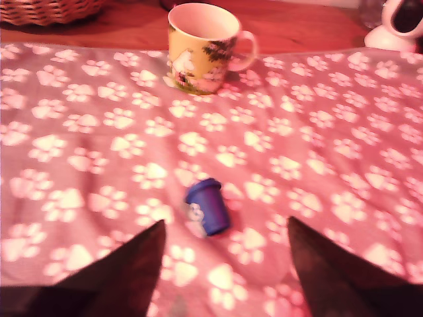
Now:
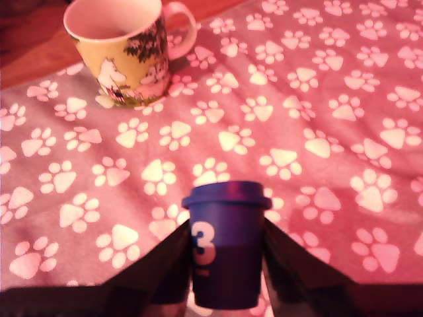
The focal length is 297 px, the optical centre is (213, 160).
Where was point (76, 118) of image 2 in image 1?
[144, 85]
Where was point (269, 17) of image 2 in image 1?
[310, 69]
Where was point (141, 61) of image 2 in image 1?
[209, 60]
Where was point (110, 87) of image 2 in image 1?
[179, 71]
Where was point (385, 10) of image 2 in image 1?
[400, 95]
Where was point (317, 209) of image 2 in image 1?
[302, 205]
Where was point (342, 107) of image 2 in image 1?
[343, 146]
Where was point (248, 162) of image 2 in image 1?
[261, 157]
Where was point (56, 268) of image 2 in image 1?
[99, 174]
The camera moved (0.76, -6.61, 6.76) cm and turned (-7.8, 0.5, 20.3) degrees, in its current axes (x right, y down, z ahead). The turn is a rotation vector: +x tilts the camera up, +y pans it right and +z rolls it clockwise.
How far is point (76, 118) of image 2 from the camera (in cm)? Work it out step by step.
Match in image 1: (144, 85)
Lens distortion: small
Corrected for the turn = (144, 85) rotated by (7.8, -0.5, -20.3) degrees = (109, 72)
Disparity in y = 72 − 118 = -46 px
Pixels from centre = 72 − 160 = -88 px
Depth = (focal length × move down − pixels from centre × move ahead) ÷ disparity = (297 × (-6.61) − (-88) × 6.76) ÷ (-46) = (-1963.17 − (-594.88)) ÷ (-46) = -1368.29 ÷ (-46) = 29.7 cm
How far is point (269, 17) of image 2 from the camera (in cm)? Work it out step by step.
Match in image 1: (310, 69)
Lens distortion: small
Corrected for the turn = (310, 69) rotated by (7.8, -0.5, -20.3) degrees = (266, -6)
Disparity in y = -6 − 17 = -23 px
Pixels from centre = -6 − 160 = -166 px
Depth = (focal length × move down − pixels from centre × move ahead) ÷ disparity = (297 × (-6.61) − (-166) × 6.76) ÷ (-23) = (-1963.17 − (-1122.16)) ÷ (-23) = -841.01 ÷ (-23) = 36.6 cm
